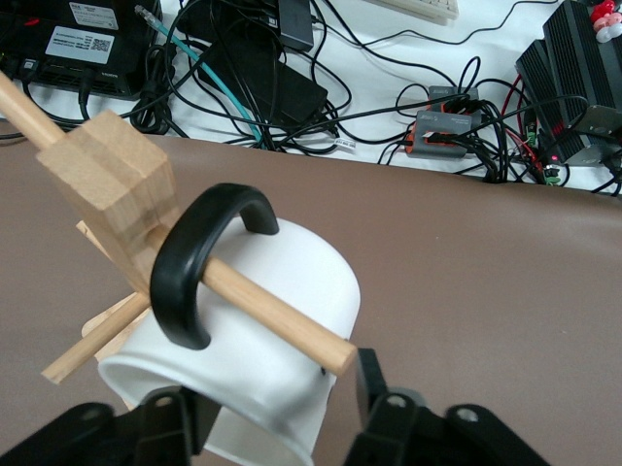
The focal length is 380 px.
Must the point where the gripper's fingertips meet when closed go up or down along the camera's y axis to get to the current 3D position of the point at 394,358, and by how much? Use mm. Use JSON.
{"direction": "down", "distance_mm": 83}

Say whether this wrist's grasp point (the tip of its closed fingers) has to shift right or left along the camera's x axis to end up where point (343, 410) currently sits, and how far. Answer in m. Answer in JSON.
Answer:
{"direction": "right", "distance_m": 0.043}

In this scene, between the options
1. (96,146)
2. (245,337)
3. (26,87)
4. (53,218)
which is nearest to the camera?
(96,146)

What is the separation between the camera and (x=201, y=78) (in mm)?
560

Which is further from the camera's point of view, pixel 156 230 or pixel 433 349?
pixel 433 349

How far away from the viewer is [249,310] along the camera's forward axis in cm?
11.0

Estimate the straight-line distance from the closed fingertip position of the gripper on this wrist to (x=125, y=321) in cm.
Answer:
9.2

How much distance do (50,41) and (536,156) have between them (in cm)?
74.2

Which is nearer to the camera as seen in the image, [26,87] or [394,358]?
[394,358]

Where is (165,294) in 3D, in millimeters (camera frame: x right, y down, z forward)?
(-42, 16, 105)

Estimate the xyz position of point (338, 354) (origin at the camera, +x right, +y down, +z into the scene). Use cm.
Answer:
(0.6, 3.1, 9.9)

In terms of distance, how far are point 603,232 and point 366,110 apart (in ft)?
1.408

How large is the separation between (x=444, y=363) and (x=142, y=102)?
1.694ft

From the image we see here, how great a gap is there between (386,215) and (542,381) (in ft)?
0.958

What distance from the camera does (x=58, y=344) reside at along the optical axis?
38.0 centimetres

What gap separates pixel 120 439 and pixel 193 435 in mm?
23

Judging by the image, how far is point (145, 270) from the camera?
0.135 metres

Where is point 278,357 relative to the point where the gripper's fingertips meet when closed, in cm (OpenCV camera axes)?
(-0.2, -2.1, -3.6)

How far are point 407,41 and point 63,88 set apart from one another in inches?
22.69

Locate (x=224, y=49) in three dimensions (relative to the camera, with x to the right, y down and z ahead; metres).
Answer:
(-0.126, -0.263, 0.523)

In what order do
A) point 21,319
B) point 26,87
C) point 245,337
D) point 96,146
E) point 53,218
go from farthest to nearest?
point 26,87 → point 53,218 → point 21,319 → point 245,337 → point 96,146

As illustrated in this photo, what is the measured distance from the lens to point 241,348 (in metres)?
0.125

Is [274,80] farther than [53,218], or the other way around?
[274,80]

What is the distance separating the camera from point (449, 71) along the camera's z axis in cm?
69.4

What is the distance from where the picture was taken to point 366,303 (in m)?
0.469

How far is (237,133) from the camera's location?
541 mm

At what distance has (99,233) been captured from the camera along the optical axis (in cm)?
12.1
